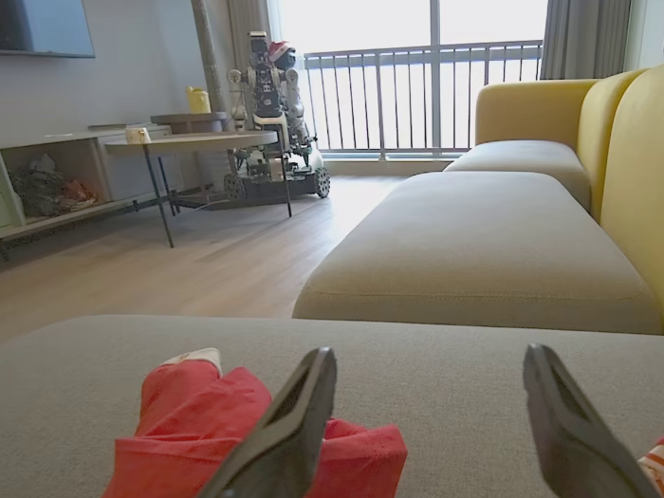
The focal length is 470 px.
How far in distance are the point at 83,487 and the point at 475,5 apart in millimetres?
4161

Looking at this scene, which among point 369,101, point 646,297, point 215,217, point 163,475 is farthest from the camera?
point 369,101

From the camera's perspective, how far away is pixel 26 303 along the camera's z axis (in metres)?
1.854

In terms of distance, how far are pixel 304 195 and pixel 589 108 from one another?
6.298 feet

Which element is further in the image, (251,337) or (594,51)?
(594,51)

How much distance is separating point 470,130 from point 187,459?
13.462 feet

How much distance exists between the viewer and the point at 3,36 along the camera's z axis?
102.34 inches

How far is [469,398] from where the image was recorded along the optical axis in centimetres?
33.2

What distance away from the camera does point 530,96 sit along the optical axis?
2.724 m

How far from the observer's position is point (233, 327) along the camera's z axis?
53.8cm

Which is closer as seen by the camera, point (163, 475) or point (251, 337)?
point (163, 475)

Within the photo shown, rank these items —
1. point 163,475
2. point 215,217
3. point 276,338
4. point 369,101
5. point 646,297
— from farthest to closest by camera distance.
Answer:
point 369,101, point 215,217, point 646,297, point 276,338, point 163,475

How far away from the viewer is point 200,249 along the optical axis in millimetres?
2345

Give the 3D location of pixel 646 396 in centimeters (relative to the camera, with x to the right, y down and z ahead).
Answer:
(23.5, 10.9, 30.6)

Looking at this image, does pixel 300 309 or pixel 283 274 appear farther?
pixel 283 274

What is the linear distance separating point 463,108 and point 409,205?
3.093 metres

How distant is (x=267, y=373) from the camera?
1.361 ft

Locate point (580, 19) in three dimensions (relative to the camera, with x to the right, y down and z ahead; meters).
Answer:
(1.719, -1.612, 3.242)

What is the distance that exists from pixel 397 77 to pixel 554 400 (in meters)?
4.323

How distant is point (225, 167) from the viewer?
360.3cm

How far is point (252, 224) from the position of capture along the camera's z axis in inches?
107.97

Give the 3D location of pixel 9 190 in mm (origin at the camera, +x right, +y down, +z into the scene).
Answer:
(-1344, -232, 2278)

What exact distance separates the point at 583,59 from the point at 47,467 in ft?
12.656
